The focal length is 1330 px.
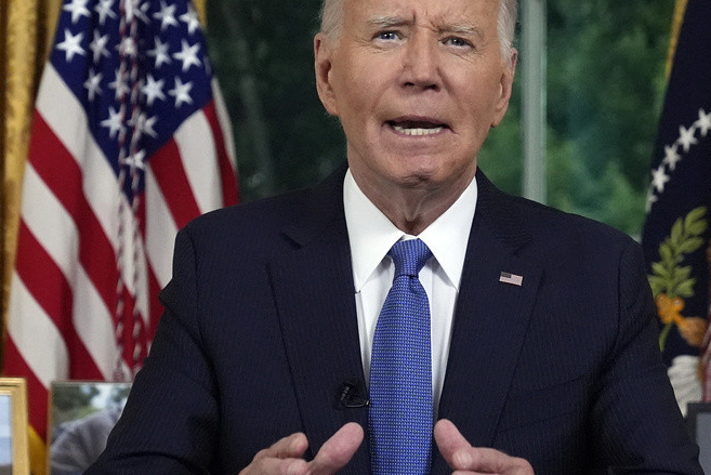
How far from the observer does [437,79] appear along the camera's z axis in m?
1.88

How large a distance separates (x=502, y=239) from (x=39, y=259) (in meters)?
1.71

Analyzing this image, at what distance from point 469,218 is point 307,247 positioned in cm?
25

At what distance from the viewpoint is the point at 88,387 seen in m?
3.07

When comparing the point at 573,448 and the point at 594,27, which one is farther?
the point at 594,27

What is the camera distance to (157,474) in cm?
171

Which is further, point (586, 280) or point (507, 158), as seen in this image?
point (507, 158)

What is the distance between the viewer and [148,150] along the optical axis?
347cm

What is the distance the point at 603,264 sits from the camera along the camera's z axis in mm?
1902

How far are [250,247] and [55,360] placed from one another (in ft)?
5.06

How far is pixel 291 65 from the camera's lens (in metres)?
3.80

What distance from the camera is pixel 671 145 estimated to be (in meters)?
3.33

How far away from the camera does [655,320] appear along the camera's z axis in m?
1.89

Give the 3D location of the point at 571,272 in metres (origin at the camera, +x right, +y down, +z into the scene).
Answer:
(0.31, 0.05, 1.89)

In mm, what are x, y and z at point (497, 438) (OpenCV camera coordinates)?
(186, 264, 1731)

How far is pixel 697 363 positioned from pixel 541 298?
1528 mm

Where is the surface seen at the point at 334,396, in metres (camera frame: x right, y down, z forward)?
(-0.03, 0.21, 1.74)

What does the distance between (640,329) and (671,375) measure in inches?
57.1

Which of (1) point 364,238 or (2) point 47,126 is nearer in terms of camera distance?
(1) point 364,238

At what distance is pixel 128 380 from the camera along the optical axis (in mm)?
3197

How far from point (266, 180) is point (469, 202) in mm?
1861
